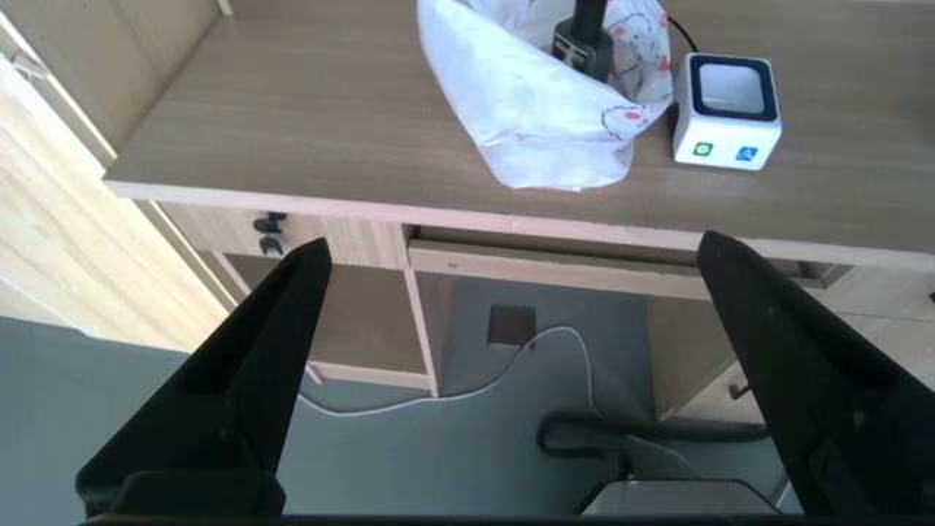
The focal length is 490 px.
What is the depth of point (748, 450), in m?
1.05
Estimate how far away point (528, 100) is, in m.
0.43
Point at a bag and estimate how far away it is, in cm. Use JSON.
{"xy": [552, 123], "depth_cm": 44.5}
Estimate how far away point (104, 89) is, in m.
0.54
